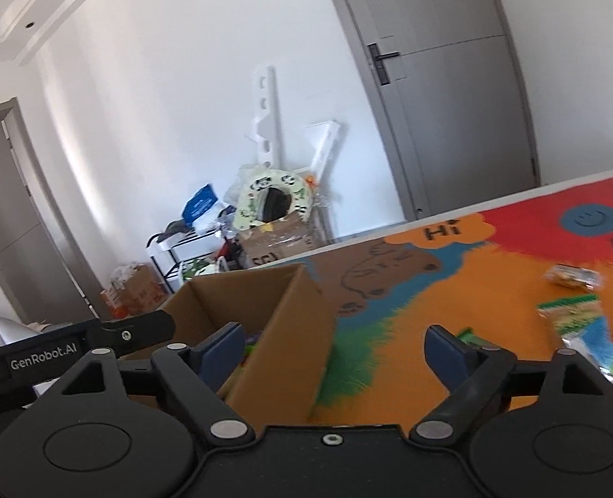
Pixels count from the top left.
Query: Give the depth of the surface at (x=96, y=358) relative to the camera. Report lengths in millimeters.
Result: Approx. 80 mm
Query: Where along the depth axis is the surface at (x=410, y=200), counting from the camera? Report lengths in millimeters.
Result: Approx. 1895 mm
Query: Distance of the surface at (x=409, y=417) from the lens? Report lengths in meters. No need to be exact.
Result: Approx. 0.24 m
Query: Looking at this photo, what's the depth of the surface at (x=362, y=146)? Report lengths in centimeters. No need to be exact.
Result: Approx. 180 cm
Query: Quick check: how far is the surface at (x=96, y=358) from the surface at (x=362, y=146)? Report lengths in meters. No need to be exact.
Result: Approx. 1.85 m
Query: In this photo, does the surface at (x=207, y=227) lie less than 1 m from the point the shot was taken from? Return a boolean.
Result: False
